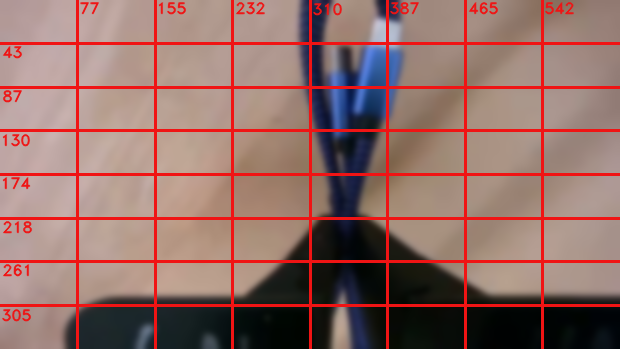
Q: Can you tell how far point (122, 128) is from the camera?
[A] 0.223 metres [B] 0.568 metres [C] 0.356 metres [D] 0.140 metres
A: D
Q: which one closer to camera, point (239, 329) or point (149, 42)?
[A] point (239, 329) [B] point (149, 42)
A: A
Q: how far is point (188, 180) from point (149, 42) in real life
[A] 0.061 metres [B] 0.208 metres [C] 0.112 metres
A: A
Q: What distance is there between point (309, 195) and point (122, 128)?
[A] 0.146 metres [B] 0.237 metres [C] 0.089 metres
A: C
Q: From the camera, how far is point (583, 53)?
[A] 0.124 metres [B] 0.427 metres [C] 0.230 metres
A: A
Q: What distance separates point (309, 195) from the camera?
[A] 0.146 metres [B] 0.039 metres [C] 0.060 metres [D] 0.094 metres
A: A
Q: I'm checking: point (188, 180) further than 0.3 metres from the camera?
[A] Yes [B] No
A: B
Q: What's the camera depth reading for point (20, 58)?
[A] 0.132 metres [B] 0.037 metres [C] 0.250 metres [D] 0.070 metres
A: A
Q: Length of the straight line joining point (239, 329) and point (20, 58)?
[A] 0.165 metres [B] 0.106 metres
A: A
